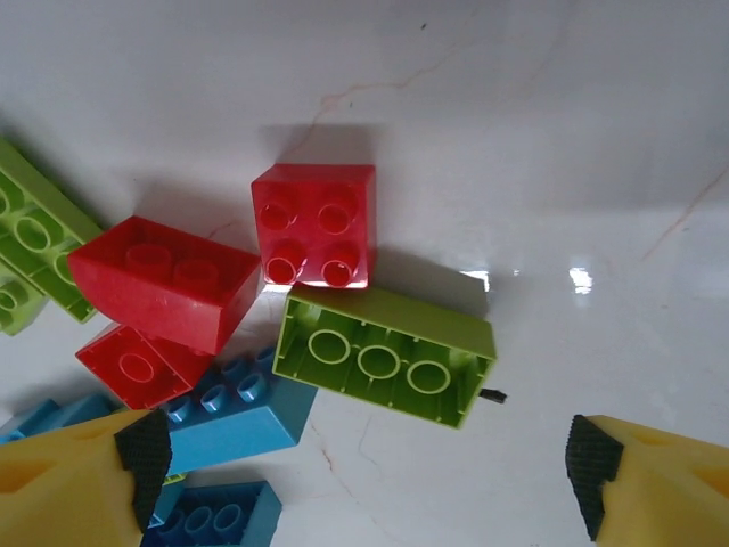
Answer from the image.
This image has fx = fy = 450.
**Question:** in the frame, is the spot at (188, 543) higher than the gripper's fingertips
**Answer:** No

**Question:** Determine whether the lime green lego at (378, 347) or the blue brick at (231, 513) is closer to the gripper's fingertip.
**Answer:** The lime green lego

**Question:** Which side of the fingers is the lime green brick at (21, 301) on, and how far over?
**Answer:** Left 126 mm

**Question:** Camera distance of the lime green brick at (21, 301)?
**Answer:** 161 mm

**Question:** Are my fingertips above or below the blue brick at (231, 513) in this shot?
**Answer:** Above

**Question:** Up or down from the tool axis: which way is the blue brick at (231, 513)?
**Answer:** Down

